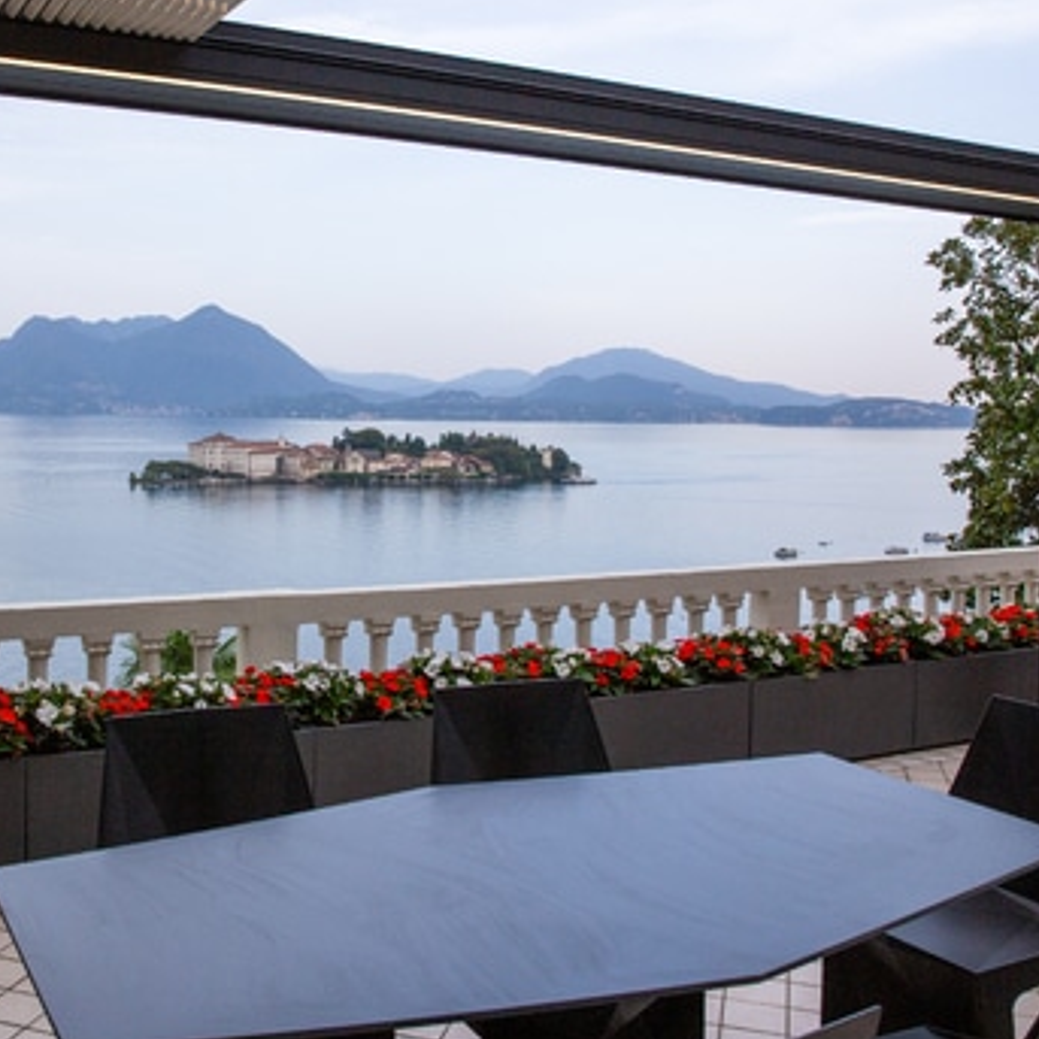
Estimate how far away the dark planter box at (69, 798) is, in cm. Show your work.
Edges: (64, 752), (64, 854)
True size ≈ 32.3 cm
Apparent size = 854 - 752 = 102 px
Focal length ≈ 1260 px
Distance = focal length × true size / apparent size = 1260 × 32.3 / 102 = 399.0 cm
